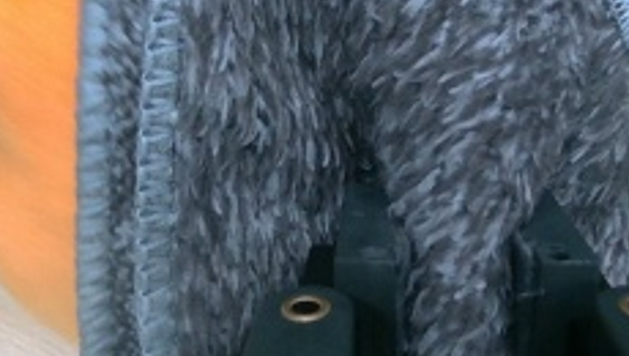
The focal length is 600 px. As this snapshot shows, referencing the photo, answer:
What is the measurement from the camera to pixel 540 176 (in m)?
0.08

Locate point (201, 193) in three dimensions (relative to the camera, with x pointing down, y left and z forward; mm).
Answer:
(2, 16, 86)

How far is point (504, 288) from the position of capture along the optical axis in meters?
0.08

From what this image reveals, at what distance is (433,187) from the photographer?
0.08m

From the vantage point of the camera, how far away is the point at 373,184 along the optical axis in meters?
0.09

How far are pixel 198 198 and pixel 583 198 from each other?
0.203 feet

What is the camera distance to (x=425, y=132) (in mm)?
81

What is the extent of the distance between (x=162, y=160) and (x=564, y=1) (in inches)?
2.40

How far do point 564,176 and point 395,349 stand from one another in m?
0.04

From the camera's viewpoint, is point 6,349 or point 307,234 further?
point 6,349

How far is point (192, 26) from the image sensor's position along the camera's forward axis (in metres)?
0.08

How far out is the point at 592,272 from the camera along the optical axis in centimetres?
7.1

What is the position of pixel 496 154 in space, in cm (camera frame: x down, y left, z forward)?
(-0.3, -2.5, 7.9)

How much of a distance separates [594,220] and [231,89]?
0.06 meters

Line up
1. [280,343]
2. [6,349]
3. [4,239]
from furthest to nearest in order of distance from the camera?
[6,349] → [4,239] → [280,343]

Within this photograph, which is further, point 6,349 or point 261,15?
point 6,349

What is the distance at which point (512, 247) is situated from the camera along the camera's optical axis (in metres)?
0.08

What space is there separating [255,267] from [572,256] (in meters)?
0.04

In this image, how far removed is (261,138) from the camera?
0.293 ft

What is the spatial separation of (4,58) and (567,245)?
0.09 metres

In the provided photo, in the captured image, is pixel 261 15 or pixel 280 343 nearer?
pixel 280 343

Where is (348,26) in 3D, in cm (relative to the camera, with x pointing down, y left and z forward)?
(-2.2, -0.5, 8.6)

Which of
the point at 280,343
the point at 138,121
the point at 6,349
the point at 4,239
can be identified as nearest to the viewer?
the point at 280,343
